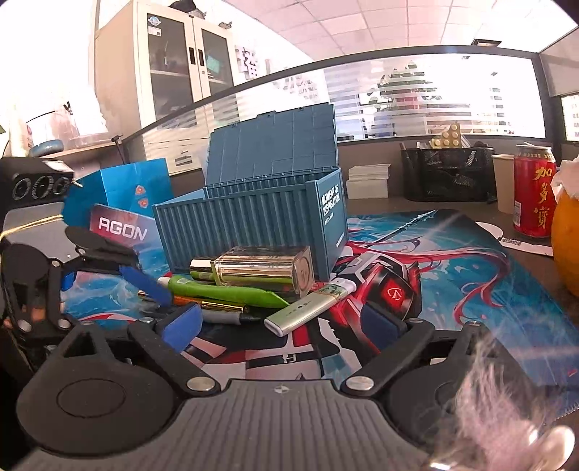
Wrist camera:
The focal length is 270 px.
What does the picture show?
A gripper reaches toward a few small items, including a gold one and a green one, in front of an open blue container-shaped box on a desk.
Does the blue container-shaped box at (275, 225) appear deeper in the image than the grey marker at (232, 319)?
yes
Which has the lower depth value, the silver-green USB stick at (308, 308) or the point at (123, 225)?
the silver-green USB stick
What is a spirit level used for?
It checks whether a surface is perfectly horizontal or vertical.
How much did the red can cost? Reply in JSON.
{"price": null, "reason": "can't tell from the photo"}
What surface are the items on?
A colorful printed desk mat
How far back from the lens is the gold perfume bottle at (261, 268) (cm)?
~23.3 cm
